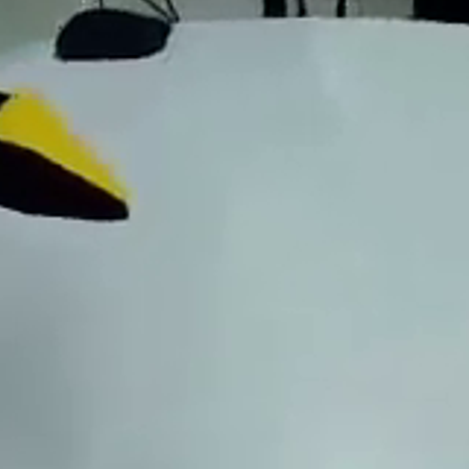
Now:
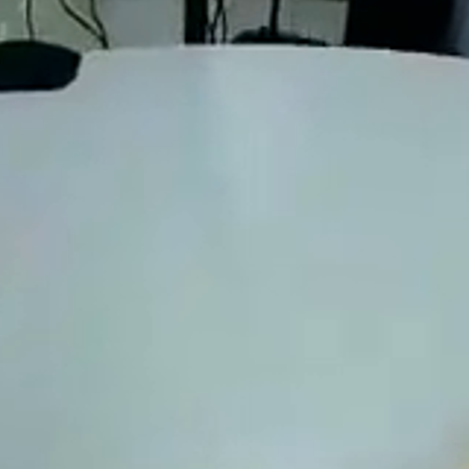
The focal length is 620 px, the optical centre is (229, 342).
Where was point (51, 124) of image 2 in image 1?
[143, 89]
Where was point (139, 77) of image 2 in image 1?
[229, 47]
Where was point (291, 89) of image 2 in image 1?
[393, 58]
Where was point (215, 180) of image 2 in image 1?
[331, 141]
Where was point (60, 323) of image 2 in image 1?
[176, 284]
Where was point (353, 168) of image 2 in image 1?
out of view
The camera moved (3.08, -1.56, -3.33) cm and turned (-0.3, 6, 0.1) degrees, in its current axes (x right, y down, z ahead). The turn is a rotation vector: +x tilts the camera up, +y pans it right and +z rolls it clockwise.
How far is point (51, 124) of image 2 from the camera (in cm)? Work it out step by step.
Same point in image 1: (143, 89)
Lens distortion: too large to triangulate
Depth by eye ≈ 42.5 cm
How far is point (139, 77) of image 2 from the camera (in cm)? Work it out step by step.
Same point in image 1: (229, 47)
Lens distortion: too large to triangulate
Depth by eye ≈ 49.4 cm
